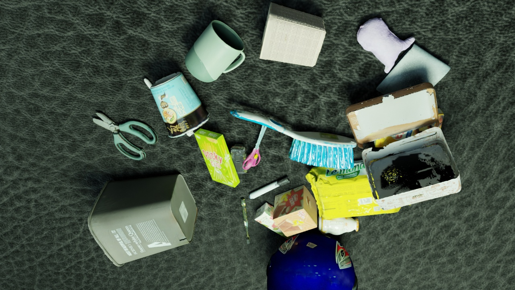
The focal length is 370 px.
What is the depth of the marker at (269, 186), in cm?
101.3
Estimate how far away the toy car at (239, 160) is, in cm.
95.4
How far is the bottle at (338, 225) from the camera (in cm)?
103.1
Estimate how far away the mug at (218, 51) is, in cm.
77.3
